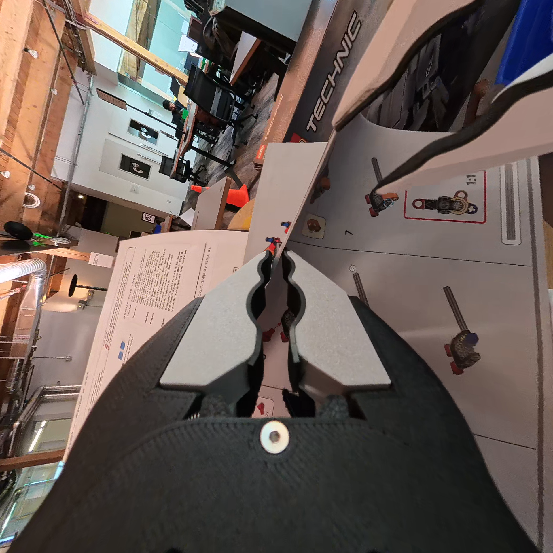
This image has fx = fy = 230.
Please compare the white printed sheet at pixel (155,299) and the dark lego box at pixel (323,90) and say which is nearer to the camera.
white printed sheet

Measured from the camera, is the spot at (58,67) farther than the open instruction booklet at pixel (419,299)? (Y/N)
Y

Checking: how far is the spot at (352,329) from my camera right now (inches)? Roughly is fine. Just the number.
3

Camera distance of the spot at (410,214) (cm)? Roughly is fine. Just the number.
16

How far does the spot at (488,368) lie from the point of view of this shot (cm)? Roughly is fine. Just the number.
13

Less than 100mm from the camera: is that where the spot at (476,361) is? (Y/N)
N

